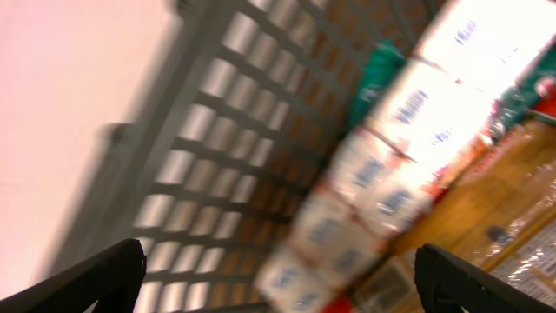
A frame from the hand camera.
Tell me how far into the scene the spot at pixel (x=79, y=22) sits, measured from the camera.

Seen from the camera, the spot at pixel (x=79, y=22) lies at a depth of 27 centimeters.

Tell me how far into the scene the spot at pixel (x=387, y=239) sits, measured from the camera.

Seen from the camera, the spot at pixel (x=387, y=239) lies at a depth of 20 centimeters.

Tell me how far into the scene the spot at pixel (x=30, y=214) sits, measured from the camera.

Seen from the camera, the spot at pixel (x=30, y=214) lies at a depth of 29 centimeters.

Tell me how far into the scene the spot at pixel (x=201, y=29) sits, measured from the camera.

Seen from the camera, the spot at pixel (x=201, y=29) lies at a depth of 20 centimeters.

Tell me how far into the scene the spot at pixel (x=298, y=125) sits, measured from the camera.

Seen from the camera, the spot at pixel (x=298, y=125) lies at a depth of 27 centimeters.

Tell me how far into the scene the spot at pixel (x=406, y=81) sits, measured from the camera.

Seen from the camera, the spot at pixel (x=406, y=81) lies at a depth of 18 centimeters.

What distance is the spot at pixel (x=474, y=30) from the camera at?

By my estimate, the spot at pixel (x=474, y=30) is 17 centimeters from the camera.

